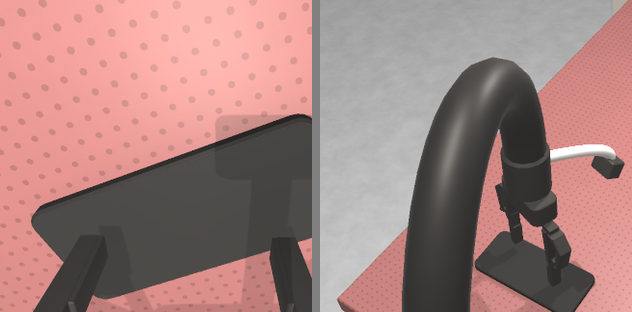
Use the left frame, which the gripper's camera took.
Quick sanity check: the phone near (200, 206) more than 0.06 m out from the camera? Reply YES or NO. YES
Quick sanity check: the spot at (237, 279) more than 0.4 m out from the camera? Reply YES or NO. NO
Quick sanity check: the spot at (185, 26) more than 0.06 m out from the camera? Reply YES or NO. YES
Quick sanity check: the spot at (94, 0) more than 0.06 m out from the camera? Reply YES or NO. YES
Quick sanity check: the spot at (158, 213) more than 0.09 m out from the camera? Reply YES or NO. YES
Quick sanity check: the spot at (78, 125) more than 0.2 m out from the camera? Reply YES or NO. NO
